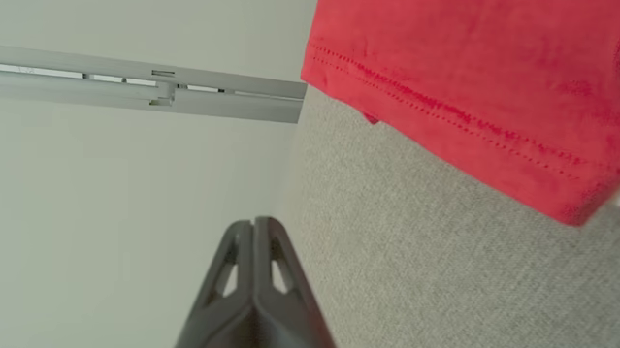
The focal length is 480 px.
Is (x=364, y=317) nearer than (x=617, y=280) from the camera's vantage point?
No

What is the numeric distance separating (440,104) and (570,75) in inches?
1.83

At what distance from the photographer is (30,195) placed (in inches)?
26.42

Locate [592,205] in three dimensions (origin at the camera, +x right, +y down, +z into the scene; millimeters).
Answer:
(73, 8, 136)

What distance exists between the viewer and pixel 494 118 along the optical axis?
0.157m

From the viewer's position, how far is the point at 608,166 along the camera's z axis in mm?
132

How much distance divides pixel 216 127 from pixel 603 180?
0.646 meters

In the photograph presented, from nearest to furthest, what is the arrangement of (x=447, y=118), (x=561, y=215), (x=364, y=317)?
(x=561, y=215), (x=447, y=118), (x=364, y=317)

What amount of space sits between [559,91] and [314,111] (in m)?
0.298

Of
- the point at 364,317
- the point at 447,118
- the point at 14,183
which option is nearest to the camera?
the point at 447,118

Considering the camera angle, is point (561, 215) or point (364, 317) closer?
point (561, 215)

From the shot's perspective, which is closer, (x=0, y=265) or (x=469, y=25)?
(x=469, y=25)

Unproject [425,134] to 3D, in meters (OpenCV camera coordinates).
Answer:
(0.040, -0.014, 0.179)

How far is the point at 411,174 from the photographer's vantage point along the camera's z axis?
0.871ft

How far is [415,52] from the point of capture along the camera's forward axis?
0.177 meters

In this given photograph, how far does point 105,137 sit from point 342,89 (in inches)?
22.00

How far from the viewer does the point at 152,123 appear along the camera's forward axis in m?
0.686

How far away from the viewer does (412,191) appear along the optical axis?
26.2 cm

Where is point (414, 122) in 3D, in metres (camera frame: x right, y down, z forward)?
(0.037, -0.019, 0.182)

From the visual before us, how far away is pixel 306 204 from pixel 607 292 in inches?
10.32

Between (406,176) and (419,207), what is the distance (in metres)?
0.022

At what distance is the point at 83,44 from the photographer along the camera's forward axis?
2.000 feet

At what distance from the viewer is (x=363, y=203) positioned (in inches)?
12.21
